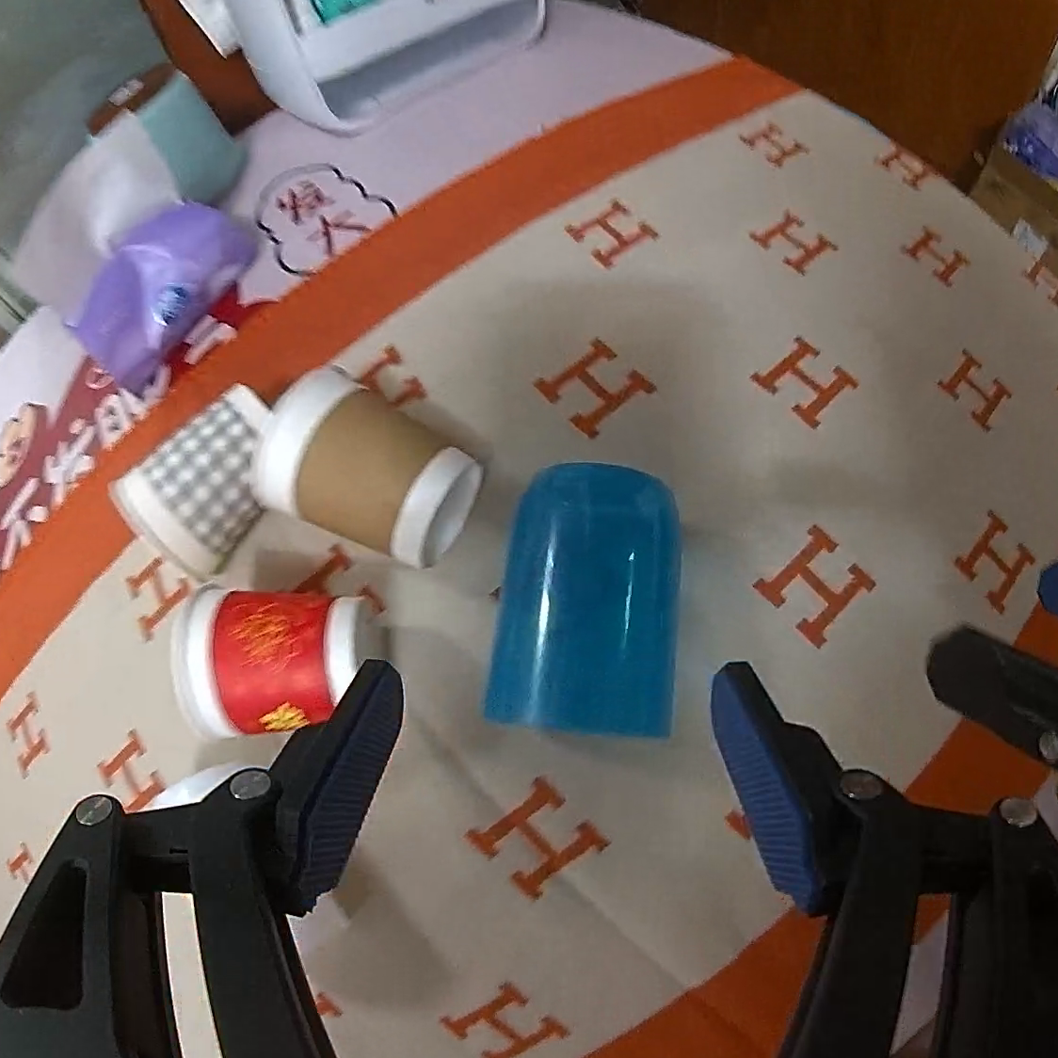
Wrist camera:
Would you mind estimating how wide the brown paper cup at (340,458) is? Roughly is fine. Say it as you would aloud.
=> sixty-two millimetres
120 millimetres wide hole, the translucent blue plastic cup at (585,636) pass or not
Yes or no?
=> yes
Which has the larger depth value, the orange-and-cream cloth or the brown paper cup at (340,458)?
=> the orange-and-cream cloth
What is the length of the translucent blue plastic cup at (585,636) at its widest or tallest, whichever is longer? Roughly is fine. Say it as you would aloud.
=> one hundred nine millimetres
